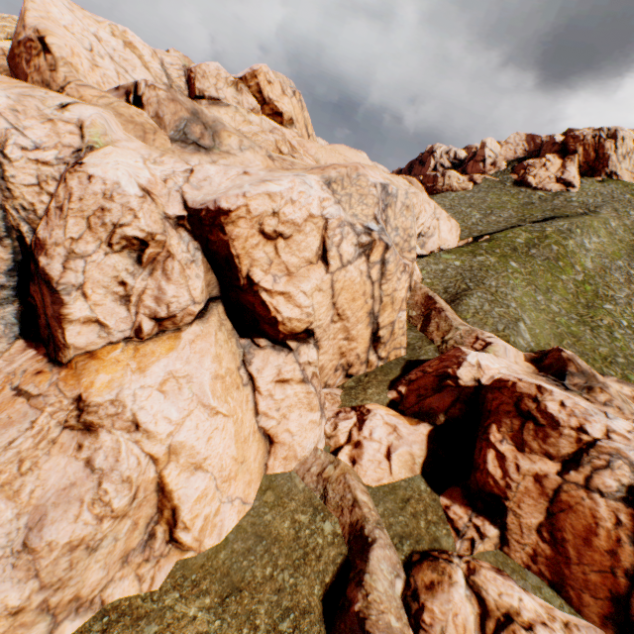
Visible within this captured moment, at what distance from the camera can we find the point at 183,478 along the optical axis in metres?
14.4

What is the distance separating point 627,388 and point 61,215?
130ft

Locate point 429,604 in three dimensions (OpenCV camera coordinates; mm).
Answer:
(4434, 11348, 12500)

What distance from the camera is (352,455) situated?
62.9 ft

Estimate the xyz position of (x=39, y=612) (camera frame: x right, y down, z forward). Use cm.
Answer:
(-941, 1001, 1073)

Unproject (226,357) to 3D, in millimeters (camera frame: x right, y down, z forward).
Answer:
(-5227, 2314, 18281)

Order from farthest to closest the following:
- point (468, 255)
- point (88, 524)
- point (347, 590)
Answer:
point (468, 255)
point (347, 590)
point (88, 524)

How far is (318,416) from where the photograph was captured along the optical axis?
64.9ft

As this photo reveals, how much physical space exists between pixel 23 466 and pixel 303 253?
15.9 meters

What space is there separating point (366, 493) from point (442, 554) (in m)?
4.23

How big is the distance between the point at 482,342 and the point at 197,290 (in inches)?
940

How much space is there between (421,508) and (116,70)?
41.6m

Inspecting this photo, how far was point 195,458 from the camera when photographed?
14.8 m

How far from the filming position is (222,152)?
24.1 m

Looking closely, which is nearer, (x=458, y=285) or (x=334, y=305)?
(x=334, y=305)

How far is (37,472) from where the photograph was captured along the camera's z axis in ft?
41.0

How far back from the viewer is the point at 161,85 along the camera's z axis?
2334 cm

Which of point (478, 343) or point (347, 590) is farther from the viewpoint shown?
point (478, 343)

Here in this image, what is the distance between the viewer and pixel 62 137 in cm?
1816

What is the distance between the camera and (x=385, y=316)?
81.8ft

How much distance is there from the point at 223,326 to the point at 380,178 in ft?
53.9

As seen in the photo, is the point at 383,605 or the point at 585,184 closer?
the point at 383,605

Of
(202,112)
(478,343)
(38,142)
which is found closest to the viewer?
(38,142)
